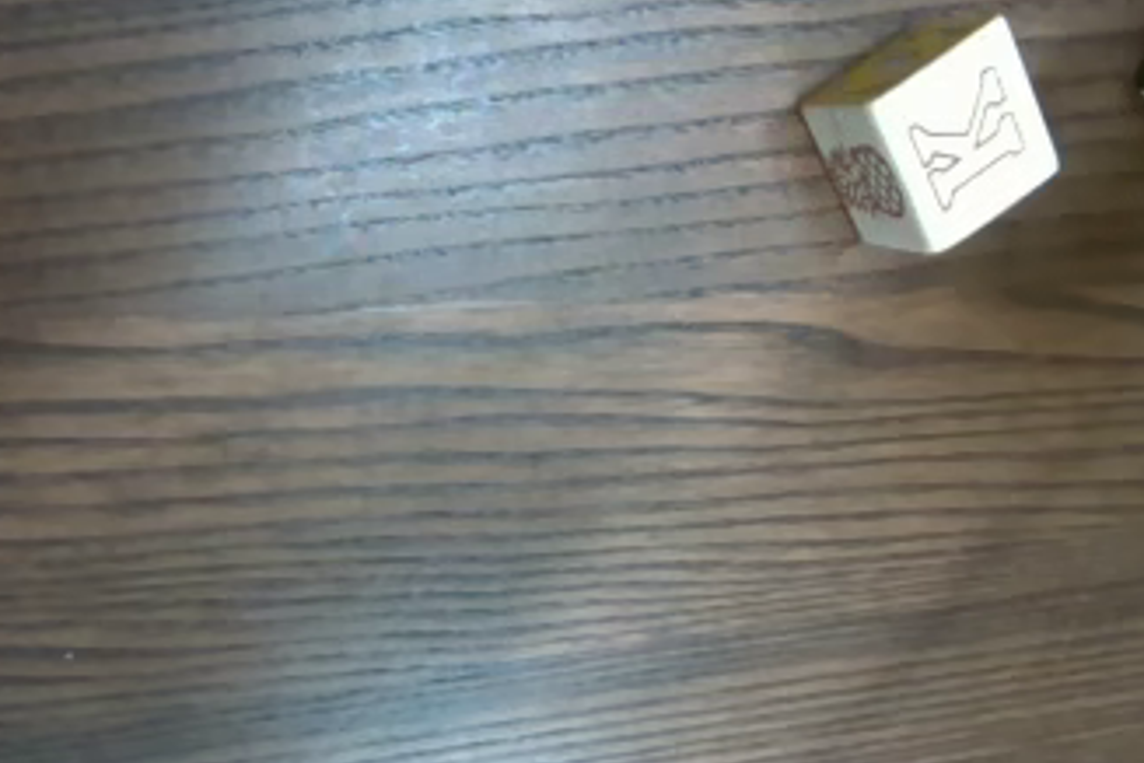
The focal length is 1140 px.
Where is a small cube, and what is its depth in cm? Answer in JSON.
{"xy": [928, 124], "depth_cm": 19.4}
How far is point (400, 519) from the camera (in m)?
0.214
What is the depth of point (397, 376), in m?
0.205
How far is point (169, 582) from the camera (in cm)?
20.2
